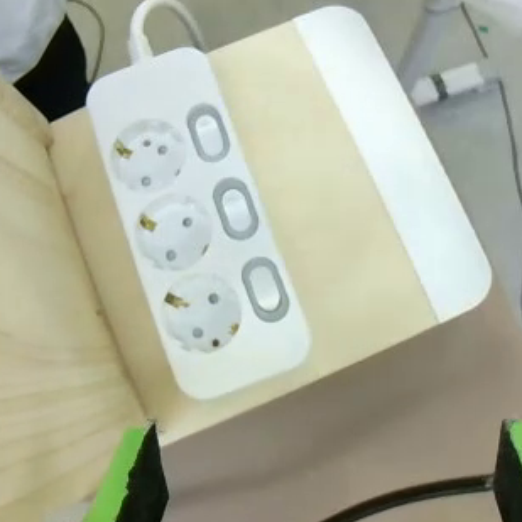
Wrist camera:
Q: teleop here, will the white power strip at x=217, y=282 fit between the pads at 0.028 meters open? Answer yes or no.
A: no
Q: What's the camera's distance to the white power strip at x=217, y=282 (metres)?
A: roughly 0.289 meters
